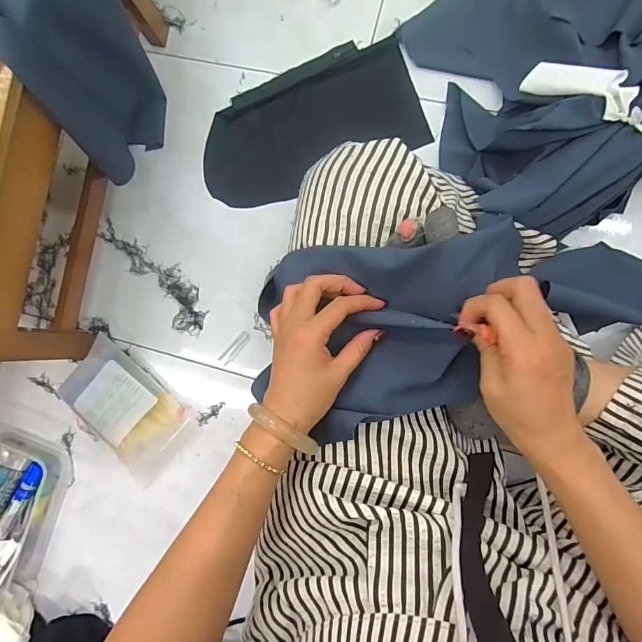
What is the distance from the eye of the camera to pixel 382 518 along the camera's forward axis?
0.33m

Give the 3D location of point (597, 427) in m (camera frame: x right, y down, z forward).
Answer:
(0.255, 0.098, 0.384)

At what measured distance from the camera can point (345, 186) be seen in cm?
38.8

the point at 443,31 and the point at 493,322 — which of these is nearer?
the point at 493,322

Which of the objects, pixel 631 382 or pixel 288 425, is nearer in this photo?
pixel 288 425

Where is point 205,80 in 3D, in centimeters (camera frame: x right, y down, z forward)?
(-15.5, -32.3, 56.0)

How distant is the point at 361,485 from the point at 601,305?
0.35 metres

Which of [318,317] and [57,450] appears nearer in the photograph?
[318,317]

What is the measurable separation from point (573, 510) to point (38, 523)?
0.63 meters

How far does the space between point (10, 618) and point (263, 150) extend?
683mm

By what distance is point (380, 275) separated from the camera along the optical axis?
36.1 cm

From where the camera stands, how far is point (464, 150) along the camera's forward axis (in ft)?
1.66

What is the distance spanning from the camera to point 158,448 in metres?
0.54

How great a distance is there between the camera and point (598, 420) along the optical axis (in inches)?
14.98

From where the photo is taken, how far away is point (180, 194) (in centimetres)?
55.8

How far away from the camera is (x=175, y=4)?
0.57 metres

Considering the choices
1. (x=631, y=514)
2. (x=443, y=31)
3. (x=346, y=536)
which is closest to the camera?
(x=631, y=514)

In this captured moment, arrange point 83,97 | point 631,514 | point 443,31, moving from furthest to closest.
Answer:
point 443,31, point 83,97, point 631,514

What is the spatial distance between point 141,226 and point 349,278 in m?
0.35

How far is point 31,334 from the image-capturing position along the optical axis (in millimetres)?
457

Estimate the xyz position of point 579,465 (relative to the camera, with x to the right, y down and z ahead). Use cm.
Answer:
(18.2, 10.2, 29.3)

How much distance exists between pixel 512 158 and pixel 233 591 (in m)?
0.52

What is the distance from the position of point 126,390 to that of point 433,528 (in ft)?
1.32
